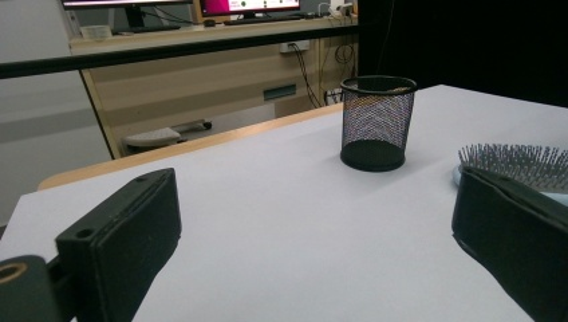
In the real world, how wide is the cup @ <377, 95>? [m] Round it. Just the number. 0.08
